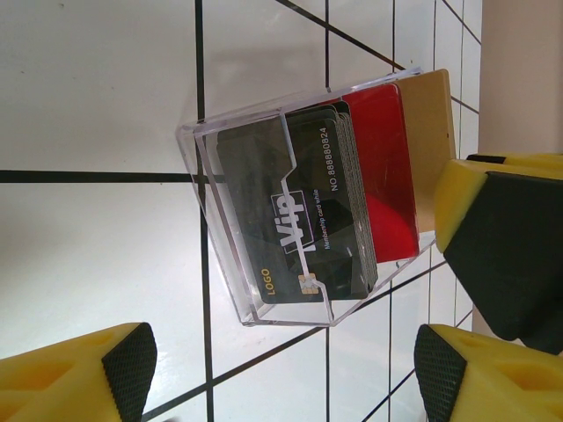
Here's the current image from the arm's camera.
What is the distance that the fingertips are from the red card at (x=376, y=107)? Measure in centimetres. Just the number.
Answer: 11.0
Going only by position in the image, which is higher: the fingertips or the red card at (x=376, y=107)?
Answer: the red card at (x=376, y=107)
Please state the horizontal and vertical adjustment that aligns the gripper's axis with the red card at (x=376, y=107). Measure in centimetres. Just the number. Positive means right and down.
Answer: [4.1, -4.5]
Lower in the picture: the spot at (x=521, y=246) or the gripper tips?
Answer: the gripper tips
